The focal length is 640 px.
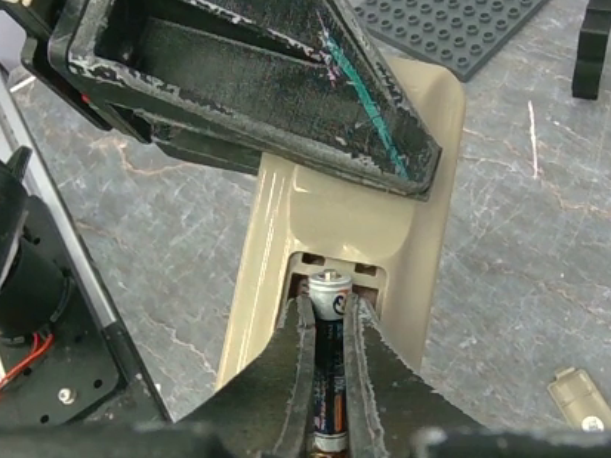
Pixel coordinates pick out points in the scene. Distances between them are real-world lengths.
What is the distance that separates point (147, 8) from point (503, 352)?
30.4cm

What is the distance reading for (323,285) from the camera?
14.4 centimetres

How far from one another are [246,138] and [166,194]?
1.229 ft

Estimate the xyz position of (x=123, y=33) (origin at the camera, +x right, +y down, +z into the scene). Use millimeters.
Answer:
(-40, -43, 144)

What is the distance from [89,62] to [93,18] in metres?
0.010

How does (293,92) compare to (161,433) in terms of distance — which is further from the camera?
(293,92)

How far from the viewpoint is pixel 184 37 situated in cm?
15.1

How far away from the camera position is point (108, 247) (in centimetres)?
49.4

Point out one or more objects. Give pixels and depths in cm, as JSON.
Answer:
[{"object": "battery", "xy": [330, 309], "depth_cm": 14.3}]

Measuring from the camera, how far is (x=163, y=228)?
49.0 centimetres

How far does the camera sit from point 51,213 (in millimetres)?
524

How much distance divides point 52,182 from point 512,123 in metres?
0.374

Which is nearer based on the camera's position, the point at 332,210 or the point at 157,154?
the point at 332,210

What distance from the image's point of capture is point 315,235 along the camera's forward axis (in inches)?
5.98

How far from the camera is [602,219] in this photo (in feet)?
1.326

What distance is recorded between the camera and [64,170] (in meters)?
0.549

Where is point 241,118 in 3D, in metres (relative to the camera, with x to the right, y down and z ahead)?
(-0.014, -0.024, 0.142)

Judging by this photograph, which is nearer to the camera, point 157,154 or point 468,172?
point 468,172
